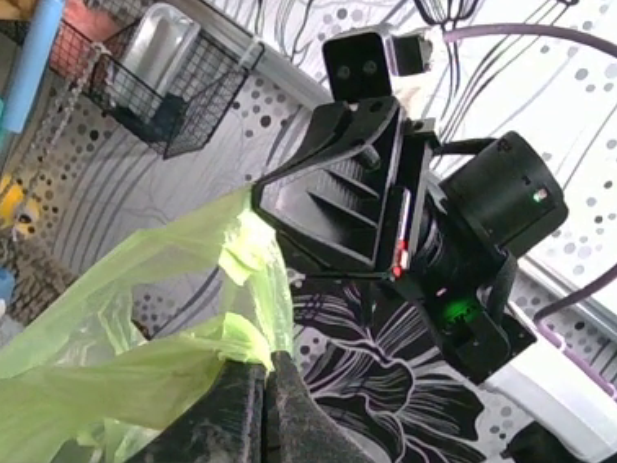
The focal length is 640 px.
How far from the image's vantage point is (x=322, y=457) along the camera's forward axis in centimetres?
8.0

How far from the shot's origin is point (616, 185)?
2.581 feet

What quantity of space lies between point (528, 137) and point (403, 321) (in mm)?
288

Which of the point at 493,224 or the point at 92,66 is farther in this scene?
the point at 92,66

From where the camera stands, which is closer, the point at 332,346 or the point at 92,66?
the point at 92,66

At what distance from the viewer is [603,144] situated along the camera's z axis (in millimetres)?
782

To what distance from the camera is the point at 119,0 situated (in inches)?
34.24

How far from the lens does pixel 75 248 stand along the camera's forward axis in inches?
38.79

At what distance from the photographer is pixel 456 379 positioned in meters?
0.89

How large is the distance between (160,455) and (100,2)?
90.6cm

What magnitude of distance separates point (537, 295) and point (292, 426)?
0.81 m

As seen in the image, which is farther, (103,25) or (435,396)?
(435,396)

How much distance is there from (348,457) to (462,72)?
77.6cm

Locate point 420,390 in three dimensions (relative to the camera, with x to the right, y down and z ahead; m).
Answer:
(0.160, 0.228, 0.901)

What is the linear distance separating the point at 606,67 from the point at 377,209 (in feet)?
1.91

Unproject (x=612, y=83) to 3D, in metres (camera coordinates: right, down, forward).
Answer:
(0.350, -0.169, 0.766)

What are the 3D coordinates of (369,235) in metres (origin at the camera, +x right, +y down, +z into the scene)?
(0.028, 0.002, 0.298)

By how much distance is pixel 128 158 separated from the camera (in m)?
0.93

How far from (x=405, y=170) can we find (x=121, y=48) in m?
0.51

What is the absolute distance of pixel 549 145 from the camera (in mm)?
796

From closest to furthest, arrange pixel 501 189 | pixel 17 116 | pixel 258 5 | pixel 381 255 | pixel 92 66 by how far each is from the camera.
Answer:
pixel 381 255 < pixel 501 189 < pixel 17 116 < pixel 92 66 < pixel 258 5

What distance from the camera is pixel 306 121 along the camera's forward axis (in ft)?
2.83

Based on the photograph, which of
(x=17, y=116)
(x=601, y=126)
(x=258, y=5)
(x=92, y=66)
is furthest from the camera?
(x=258, y=5)
